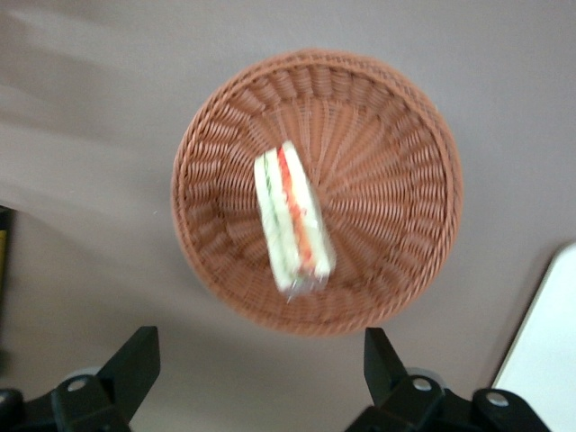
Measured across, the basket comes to 287 mm.
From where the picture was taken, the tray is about 433 mm away.
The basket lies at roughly 376 mm from the camera.
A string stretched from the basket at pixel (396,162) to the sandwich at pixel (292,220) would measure 143 mm.
